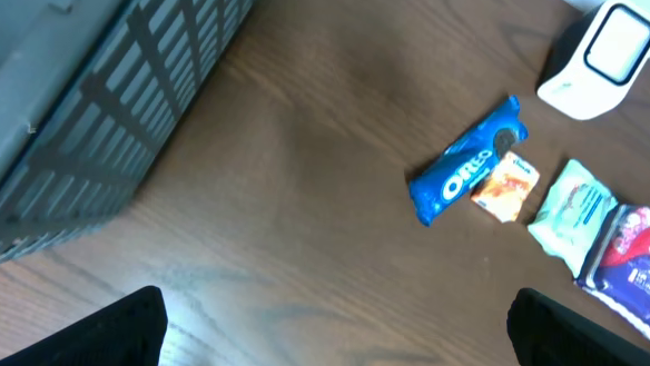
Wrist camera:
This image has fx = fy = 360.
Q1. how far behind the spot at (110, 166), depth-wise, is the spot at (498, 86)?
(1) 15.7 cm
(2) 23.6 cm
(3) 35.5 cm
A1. 2

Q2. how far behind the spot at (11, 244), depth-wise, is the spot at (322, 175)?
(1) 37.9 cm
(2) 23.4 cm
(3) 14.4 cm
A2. 2

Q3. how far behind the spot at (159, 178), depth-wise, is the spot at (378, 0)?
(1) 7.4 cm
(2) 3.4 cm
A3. 1

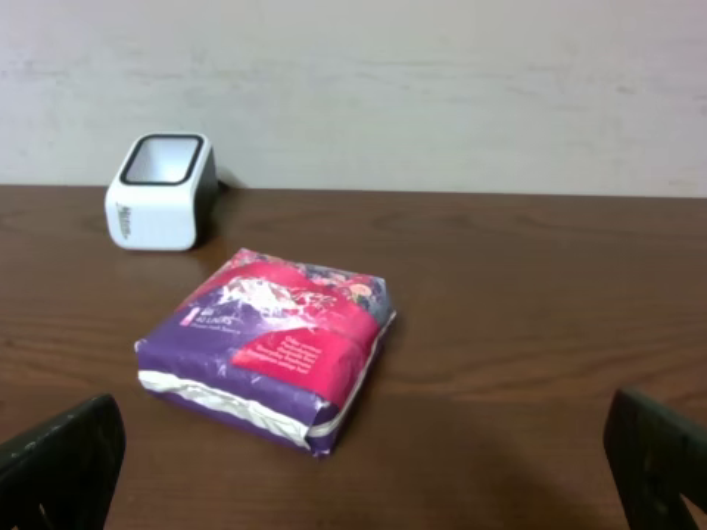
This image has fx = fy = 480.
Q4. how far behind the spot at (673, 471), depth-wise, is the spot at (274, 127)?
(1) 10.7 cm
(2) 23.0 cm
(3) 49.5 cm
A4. 3

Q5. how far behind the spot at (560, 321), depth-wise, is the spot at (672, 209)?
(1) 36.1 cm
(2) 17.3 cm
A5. 2

